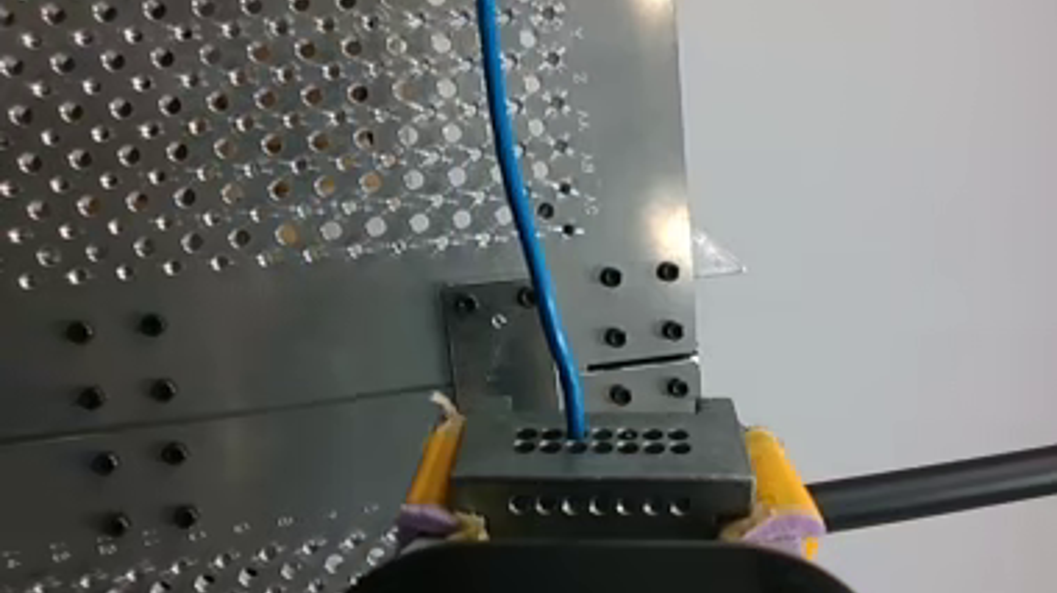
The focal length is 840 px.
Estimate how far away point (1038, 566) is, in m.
0.518
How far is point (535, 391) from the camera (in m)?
0.410
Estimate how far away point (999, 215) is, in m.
0.469
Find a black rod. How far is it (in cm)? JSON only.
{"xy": [1005, 471], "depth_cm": 49.8}
